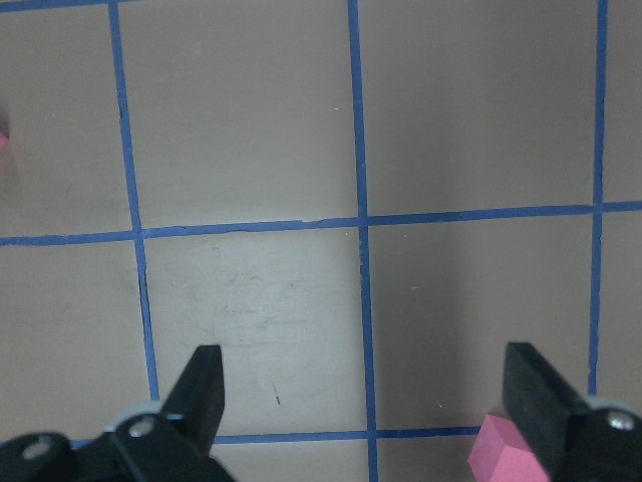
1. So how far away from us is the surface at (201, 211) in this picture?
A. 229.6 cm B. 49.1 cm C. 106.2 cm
B.
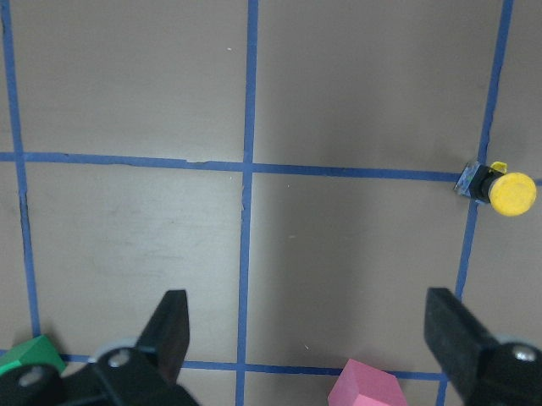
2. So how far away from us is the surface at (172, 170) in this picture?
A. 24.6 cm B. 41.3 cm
B.
